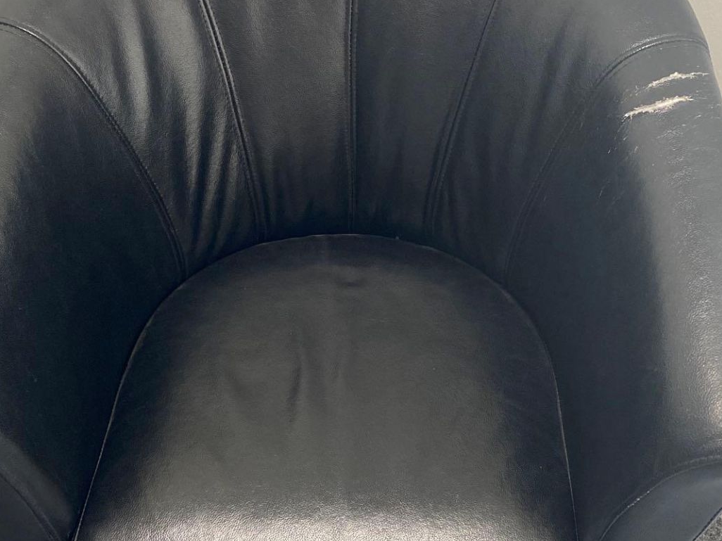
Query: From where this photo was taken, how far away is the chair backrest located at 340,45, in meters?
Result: 1.116 m
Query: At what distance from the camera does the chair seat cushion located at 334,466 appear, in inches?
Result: 39.0 in
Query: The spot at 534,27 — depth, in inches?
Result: 40.6 in
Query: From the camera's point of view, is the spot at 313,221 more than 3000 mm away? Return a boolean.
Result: false
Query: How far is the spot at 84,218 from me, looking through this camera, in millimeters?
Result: 1022 mm
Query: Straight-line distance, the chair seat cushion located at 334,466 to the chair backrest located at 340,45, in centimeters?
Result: 40.1 cm
